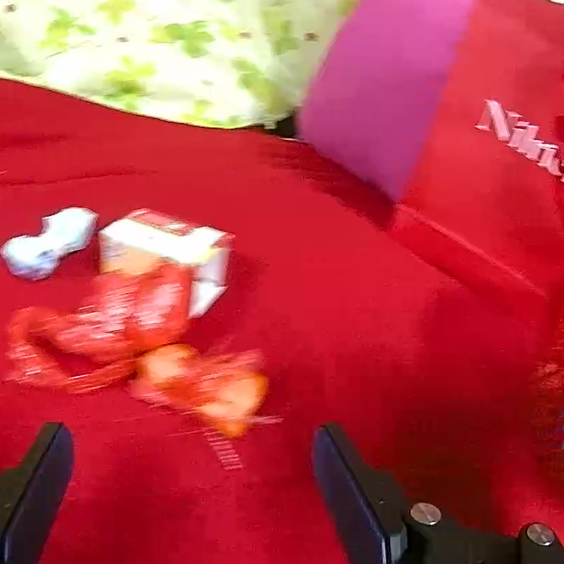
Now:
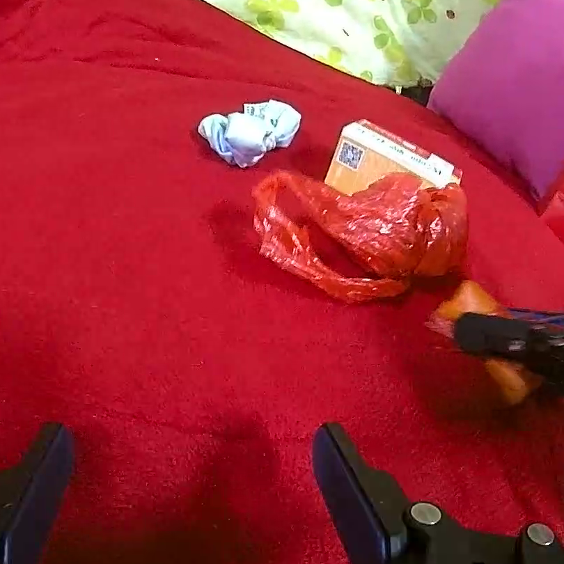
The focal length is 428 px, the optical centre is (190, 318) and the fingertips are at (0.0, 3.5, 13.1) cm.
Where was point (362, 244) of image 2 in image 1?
[79, 348]
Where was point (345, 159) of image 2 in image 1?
[113, 255]
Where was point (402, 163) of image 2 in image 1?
[154, 249]
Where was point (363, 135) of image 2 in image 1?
[125, 231]
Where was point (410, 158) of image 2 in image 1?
[165, 241]
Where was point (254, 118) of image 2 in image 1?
[45, 234]
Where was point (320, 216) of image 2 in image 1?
[49, 330]
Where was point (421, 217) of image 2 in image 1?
[130, 312]
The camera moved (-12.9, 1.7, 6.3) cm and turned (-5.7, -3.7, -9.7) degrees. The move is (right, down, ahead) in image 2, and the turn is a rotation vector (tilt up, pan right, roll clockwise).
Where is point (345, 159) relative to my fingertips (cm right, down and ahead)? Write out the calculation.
In image 1: (113, 255)
Lens distortion: too large to triangulate
Depth ~ 25.0 cm
Right of the camera ~ 10.0 cm
Down from the camera ~ -10.3 cm
Offset = (right, down, depth) - fingertips = (10.0, -10.3, 25.0) - (0.0, 3.5, 13.1) = (10.0, -13.8, 11.9) cm
If I closed now, would that point be between the fingertips? no
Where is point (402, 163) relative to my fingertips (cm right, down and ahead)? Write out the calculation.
In image 1: (154, 249)
Lens distortion: too large to triangulate
Depth ~ 22.8 cm
Right of the camera ~ 13.0 cm
Down from the camera ~ -9.5 cm
Offset = (right, down, depth) - fingertips = (13.0, -9.5, 22.8) - (0.0, 3.5, 13.1) = (13.0, -13.0, 9.7) cm
If I closed now, would that point be between the fingertips? no
